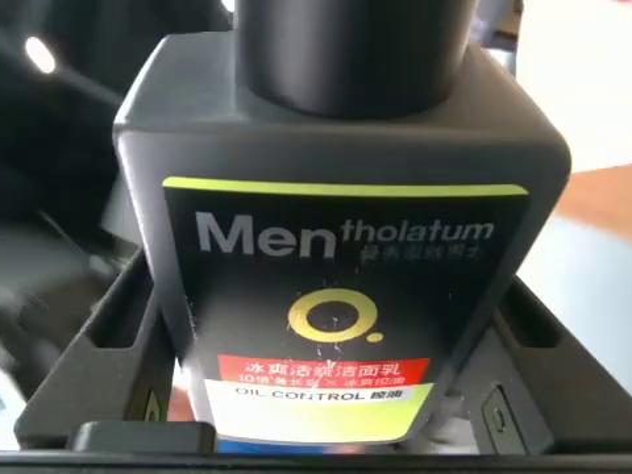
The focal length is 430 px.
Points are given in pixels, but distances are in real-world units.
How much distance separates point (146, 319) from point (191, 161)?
3.9 cm

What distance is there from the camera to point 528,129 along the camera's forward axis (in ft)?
0.210

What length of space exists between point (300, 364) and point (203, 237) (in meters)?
0.037

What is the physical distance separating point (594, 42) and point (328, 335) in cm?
70.4

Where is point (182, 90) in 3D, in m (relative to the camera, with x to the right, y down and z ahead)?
(-0.021, -0.023, 0.065)

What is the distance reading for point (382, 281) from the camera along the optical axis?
0.249ft

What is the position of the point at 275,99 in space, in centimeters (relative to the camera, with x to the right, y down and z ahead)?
(-0.6, -2.0, 6.3)

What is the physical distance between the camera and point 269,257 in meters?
0.071

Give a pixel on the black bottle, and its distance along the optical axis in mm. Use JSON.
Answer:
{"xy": [340, 263], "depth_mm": 73}

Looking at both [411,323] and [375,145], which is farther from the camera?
[411,323]

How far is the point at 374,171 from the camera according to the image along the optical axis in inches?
2.47

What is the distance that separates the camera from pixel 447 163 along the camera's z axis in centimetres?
6.3

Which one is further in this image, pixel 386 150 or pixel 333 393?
pixel 333 393

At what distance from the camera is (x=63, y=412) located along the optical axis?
0.214 ft

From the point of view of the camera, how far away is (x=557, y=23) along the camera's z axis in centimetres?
62.6

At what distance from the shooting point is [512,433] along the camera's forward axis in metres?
0.080

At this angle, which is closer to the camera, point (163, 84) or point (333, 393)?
point (163, 84)
